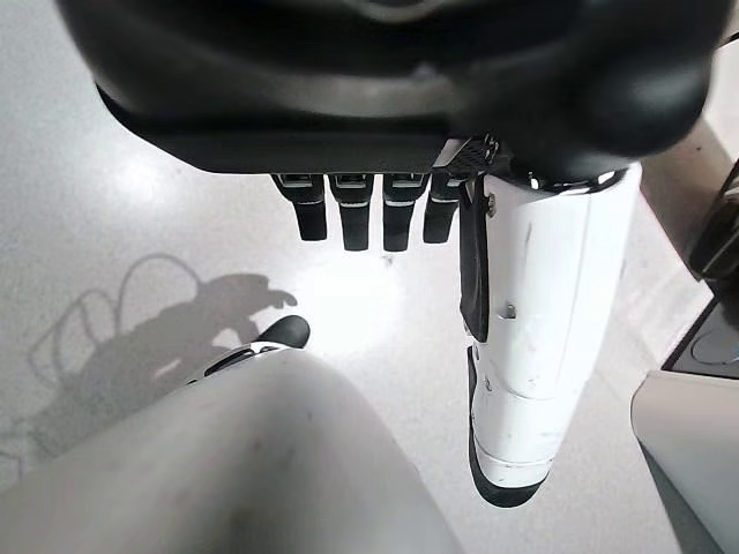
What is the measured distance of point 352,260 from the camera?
0.640 m

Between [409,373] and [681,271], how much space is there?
636mm

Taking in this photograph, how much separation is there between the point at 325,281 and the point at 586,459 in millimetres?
591

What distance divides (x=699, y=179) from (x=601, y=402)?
0.548 m

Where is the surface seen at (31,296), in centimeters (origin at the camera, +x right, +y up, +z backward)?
(-52.2, -3.6, -56.0)

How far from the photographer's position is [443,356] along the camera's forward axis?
0.659m

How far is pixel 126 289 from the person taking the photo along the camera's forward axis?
58.8cm

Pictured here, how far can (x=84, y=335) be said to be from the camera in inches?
22.44

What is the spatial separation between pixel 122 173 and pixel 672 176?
3.470 ft

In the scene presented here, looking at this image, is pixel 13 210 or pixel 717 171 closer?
pixel 13 210

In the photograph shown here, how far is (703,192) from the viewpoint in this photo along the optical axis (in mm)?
828

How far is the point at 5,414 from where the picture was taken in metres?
0.535

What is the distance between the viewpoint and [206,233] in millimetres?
618

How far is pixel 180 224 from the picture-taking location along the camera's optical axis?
61.2cm

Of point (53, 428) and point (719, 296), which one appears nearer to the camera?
point (53, 428)

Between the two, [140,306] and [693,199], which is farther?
[693,199]

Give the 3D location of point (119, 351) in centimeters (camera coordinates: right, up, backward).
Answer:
(-40.0, -12.3, -57.6)

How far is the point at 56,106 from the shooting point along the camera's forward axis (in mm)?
591

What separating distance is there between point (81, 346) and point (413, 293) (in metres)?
0.524

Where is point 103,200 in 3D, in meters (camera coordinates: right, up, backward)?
(-0.437, 0.114, -0.594)

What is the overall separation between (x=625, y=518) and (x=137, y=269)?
97.8 cm
